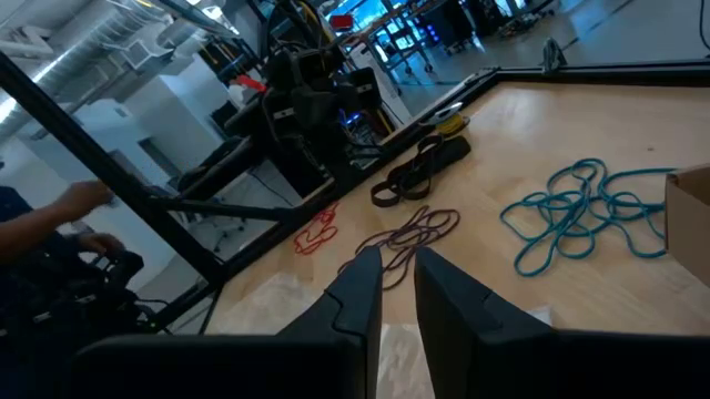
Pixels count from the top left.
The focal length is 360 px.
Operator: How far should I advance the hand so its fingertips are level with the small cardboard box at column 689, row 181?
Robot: 8.1 centimeters
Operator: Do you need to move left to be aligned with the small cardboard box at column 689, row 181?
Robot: no
